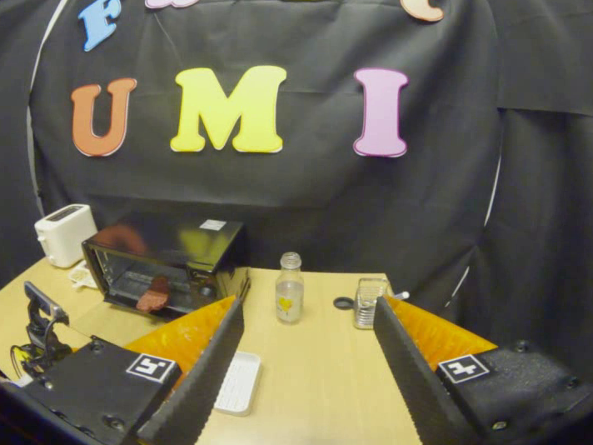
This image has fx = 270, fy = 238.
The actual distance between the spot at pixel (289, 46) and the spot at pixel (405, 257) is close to 0.812 m.
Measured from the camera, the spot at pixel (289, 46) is 0.598 m away.
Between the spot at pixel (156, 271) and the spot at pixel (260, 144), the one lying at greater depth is the spot at pixel (260, 144).
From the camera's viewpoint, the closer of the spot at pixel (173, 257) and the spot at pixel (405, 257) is the spot at pixel (173, 257).
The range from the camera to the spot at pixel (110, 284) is 0.497 m.
